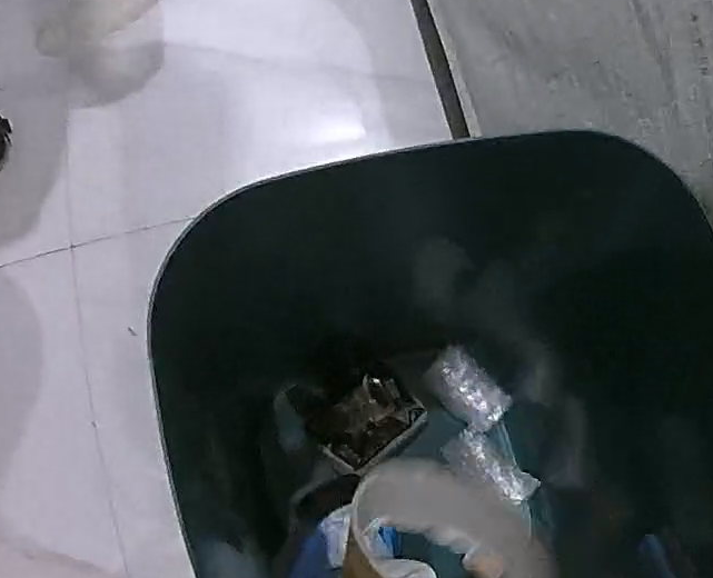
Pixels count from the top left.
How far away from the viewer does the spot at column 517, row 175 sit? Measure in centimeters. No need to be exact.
About 27 centimeters.
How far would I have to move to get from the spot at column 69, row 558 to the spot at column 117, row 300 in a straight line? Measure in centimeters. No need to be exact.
About 20 centimeters.
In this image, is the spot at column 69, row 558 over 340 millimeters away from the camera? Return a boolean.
True
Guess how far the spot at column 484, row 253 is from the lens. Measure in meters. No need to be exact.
It's about 0.35 meters away.
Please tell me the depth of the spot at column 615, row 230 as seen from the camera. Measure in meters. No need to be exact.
Its depth is about 0.29 meters.
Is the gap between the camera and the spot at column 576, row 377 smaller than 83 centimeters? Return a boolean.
True
